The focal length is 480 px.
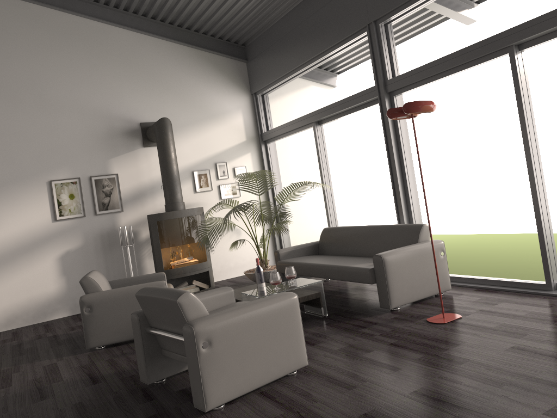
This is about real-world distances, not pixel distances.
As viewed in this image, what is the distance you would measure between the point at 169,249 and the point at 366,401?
5013 mm

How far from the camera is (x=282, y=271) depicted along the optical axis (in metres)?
5.94

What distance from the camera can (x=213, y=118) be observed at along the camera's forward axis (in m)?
8.11

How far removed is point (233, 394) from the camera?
9.48ft

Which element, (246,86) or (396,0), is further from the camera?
(246,86)

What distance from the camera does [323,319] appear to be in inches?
178

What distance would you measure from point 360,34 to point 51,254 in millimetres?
5103

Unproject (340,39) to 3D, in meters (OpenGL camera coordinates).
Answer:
(0.79, 1.94, -6.19)

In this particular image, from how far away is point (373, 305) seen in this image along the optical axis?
4789 mm

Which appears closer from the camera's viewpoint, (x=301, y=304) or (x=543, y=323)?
(x=543, y=323)

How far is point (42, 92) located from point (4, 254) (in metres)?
2.30

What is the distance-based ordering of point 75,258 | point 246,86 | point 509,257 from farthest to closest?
point 246,86
point 75,258
point 509,257

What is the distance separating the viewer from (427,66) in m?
5.08

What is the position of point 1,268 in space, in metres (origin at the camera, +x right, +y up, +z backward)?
(-3.70, -1.04, -6.43)

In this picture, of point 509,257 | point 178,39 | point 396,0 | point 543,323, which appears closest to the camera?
point 543,323

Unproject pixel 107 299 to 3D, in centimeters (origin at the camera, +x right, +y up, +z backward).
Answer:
(-166, -106, -468)

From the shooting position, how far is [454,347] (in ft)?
10.8

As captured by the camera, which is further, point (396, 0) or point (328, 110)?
point (328, 110)

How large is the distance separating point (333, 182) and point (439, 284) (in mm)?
5309

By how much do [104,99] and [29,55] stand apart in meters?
1.14

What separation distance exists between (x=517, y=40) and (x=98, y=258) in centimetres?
595

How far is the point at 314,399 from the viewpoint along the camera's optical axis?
2.80 metres

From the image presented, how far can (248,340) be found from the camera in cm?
299
